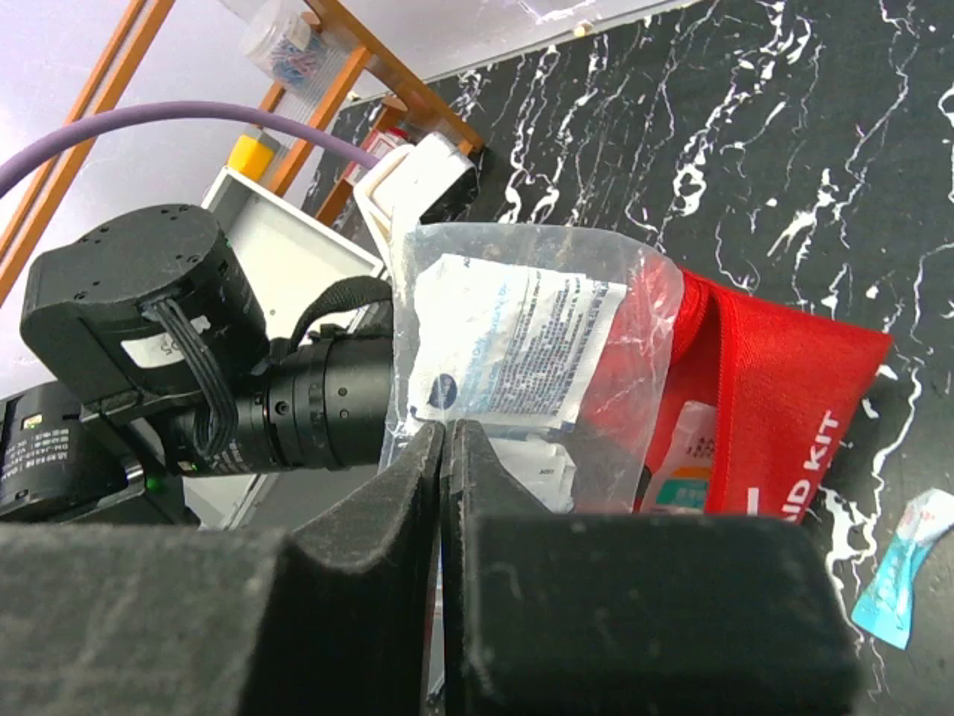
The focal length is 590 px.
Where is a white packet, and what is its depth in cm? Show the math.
Location: (512, 339)
Edges: (419, 334), (596, 360)
Size in pixels = sqrt((596 - 419)^2 + (360 - 334)^2) = 179 px
Physical size ≈ 4.7 cm
Depth = focal length * physical size / size in pixels = 590 * 4.7 / 179 = 15.5 cm
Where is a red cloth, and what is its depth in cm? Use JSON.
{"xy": [786, 373], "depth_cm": 23.5}
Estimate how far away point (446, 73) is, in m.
0.707
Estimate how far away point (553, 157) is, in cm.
52.8
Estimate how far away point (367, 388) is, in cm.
23.9
